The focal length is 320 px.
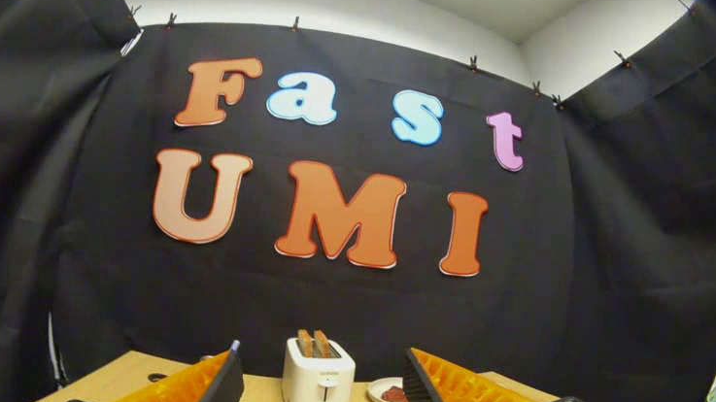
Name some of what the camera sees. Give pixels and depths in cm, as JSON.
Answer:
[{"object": "small plate", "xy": [389, 395], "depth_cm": 54.4}, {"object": "white toaster", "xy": [318, 380], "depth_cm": 42.4}]

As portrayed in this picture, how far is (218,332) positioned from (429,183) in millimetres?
748

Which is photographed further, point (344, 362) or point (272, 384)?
point (272, 384)

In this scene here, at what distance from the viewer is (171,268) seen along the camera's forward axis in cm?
68.1

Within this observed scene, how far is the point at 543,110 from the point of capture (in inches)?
48.45

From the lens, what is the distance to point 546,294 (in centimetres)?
94.9

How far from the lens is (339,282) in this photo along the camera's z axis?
0.77 m

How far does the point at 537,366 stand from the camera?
0.88m

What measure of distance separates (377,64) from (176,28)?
0.79 meters

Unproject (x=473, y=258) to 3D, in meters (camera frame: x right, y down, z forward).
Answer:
(0.350, 0.192, 0.899)

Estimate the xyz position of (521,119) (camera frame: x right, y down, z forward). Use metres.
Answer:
(0.676, -0.390, 1.154)

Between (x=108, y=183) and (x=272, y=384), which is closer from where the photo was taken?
(x=272, y=384)

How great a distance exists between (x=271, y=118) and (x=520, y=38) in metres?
2.60

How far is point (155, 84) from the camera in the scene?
2.649 feet

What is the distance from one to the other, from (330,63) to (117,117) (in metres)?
0.72

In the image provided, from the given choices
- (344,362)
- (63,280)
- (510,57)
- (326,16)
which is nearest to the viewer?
(344,362)

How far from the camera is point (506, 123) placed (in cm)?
110.9

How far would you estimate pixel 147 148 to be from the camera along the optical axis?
74.9 centimetres
